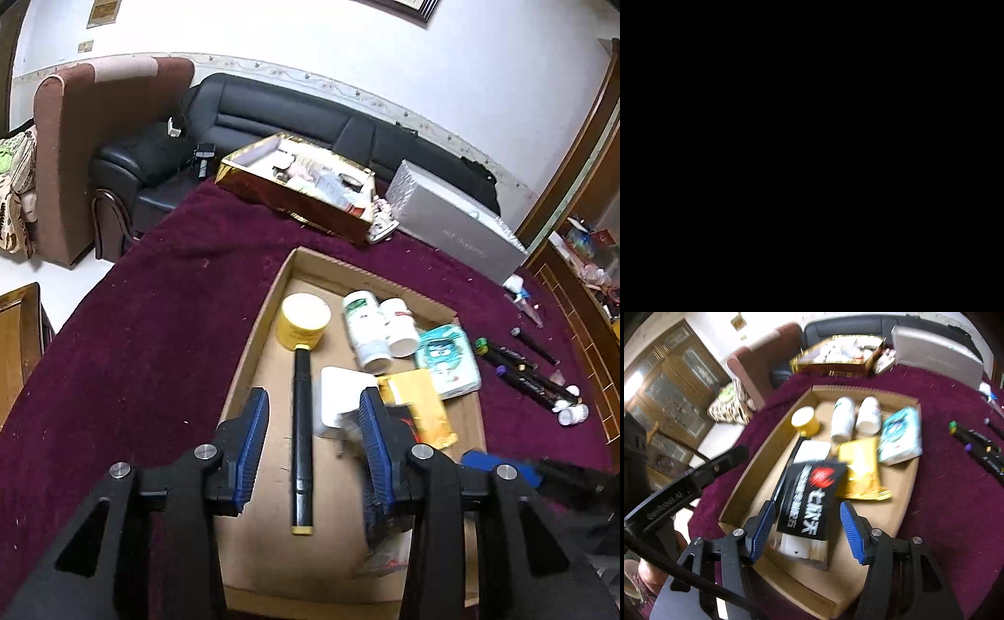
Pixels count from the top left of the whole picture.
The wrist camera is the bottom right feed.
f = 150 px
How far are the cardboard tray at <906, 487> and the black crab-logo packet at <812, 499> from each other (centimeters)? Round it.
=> 10 cm
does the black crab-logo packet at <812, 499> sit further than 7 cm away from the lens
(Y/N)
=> Y
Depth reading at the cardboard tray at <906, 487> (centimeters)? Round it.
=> 13 cm
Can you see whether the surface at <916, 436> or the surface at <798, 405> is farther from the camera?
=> the surface at <798, 405>
